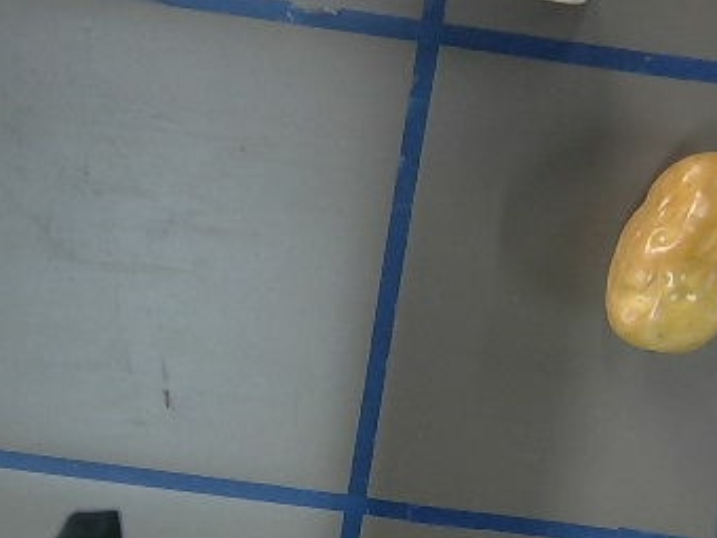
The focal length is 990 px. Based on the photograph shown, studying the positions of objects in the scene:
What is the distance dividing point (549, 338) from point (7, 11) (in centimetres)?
29.7

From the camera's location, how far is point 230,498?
0.507m

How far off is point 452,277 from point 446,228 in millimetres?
24

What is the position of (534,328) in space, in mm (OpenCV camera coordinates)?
(86, 29, 485)

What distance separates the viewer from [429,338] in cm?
48.6

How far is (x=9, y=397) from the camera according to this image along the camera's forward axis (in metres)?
0.495

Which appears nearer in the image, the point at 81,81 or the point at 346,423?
the point at 81,81

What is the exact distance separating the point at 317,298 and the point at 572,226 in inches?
5.01

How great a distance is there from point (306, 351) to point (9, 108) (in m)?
0.181

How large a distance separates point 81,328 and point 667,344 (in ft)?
0.911

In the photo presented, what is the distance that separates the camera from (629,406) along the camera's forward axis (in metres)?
0.494

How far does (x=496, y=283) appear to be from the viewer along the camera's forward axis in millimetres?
480

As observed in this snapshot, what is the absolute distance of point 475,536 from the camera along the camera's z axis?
1.678ft

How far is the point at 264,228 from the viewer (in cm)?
47.4

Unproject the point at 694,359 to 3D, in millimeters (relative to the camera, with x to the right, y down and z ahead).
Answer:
(166, 45, 488)

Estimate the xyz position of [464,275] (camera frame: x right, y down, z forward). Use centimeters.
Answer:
(5.1, 0.3, 47.9)

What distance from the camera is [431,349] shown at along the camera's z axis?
0.487m

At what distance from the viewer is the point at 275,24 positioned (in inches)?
17.77

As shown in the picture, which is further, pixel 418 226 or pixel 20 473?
pixel 20 473

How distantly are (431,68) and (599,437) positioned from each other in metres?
0.203

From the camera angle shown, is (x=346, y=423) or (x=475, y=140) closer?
(x=475, y=140)
